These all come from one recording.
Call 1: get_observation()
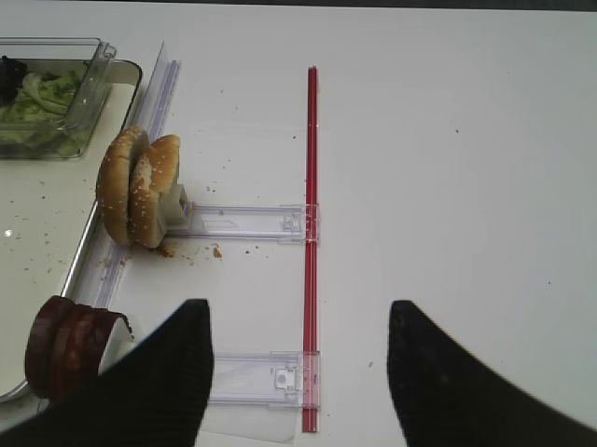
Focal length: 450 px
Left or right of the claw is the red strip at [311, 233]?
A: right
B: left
A: right

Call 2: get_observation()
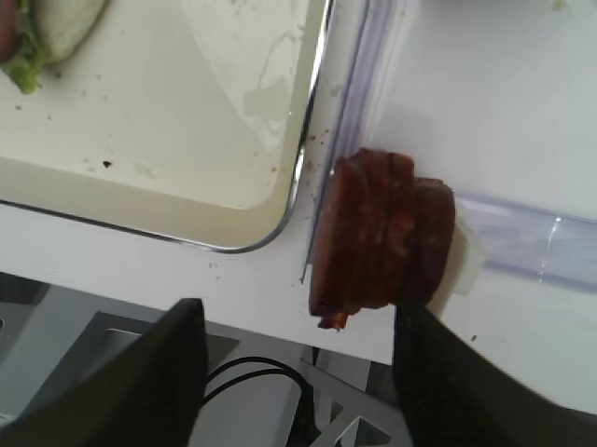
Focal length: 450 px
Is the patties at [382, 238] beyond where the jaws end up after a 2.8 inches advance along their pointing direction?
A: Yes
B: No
B: No

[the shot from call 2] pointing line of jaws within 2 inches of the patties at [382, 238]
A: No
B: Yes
B: Yes

